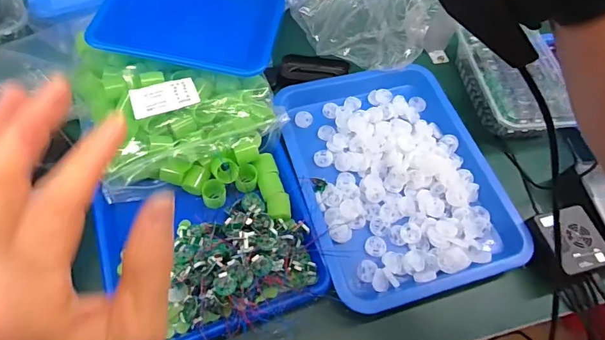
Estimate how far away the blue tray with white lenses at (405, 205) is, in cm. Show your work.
Edge pixels: (368, 71), (443, 293)
Actual span ≈ 32.9 cm
Apparent span = √((443 - 368)² + (293 - 71)²) = 234 px
Focal length ≈ 410 px
Depth = focal length · actual span / apparent span = 410 · 32.9 / 234 = 57.6 cm
